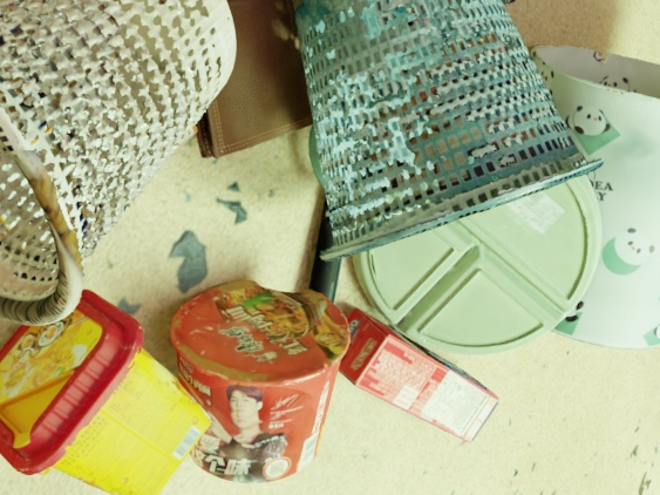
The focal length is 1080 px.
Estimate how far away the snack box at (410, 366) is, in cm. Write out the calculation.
Endpoints: (346, 317), (494, 409)
Real size ≈ 16.6 cm
Size in the image = √((494 - 346)² + (409 - 317)²) = 174 px
Distance = focal length · real size / size in the image = 1080 · 16.6 / 174 = 103.0 cm
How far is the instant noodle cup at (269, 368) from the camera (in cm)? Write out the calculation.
Endpoints: (249, 280), (249, 483)
Real size ≈ 15.9 cm
Size in the image = 483 - 280 = 203 px
Distance = focal length · real size / size in the image = 1080 · 15.9 / 203 = 84.6 cm
